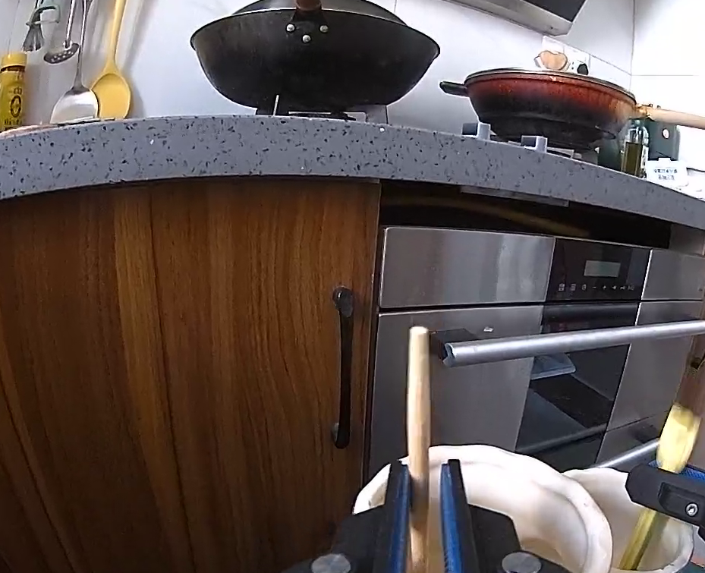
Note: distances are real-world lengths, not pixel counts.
- Distance (pixel (483,403), pixel (456,432)): 0.044 metres
- farther object (pixel (455,248) | pixel (566,310)): pixel (566,310)
- pixel (582,338) depth value: 0.461 metres
- deeper of pixel (250,454) and pixel (456,432): pixel (456,432)
- pixel (566,310) distance from pixel (574,172): 0.167 metres
- pixel (574,172) camera range: 0.418 metres
- Distance (pixel (250,454), pixel (582,338)): 0.363 metres
